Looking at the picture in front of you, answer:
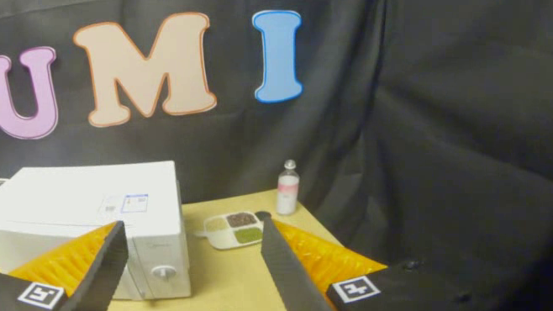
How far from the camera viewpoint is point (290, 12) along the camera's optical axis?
2.395 feet

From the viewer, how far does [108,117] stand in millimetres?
629

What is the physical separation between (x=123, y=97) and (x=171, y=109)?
0.143 metres

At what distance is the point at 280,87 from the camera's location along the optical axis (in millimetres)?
831

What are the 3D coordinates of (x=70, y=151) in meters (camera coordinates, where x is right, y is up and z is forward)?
(-0.590, -0.010, 0.617)

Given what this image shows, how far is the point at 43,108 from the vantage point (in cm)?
52.6

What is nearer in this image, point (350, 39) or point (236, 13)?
point (236, 13)

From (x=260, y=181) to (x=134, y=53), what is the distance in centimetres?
62.9

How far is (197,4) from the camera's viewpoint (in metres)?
0.601

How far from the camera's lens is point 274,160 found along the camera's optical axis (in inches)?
36.82

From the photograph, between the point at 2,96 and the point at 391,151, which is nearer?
the point at 2,96

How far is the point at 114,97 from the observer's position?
611mm

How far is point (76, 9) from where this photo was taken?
1.488 feet

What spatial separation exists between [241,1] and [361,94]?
59.6 centimetres

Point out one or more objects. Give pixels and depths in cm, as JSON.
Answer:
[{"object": "wooden table", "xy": [239, 291], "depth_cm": 55.0}, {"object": "microwave oven", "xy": [89, 215], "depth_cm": 37.7}, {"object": "small bottle", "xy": [288, 187], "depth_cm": 81.5}]

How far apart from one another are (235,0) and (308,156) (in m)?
0.651

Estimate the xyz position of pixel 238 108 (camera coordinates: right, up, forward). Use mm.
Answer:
(-114, 160, 798)

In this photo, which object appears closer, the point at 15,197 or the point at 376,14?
the point at 15,197
